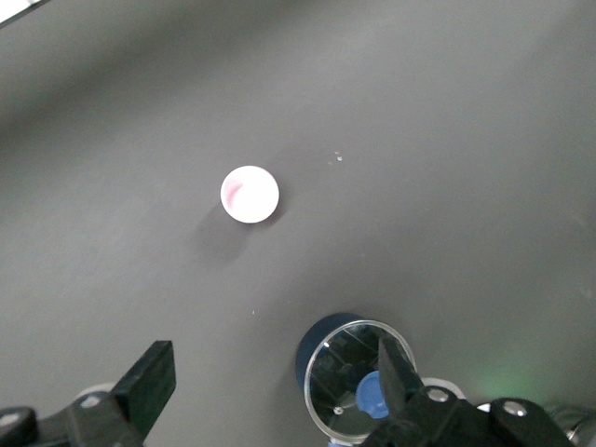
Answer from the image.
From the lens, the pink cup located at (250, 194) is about 49.6cm away.
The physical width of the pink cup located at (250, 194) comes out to 7.8cm.
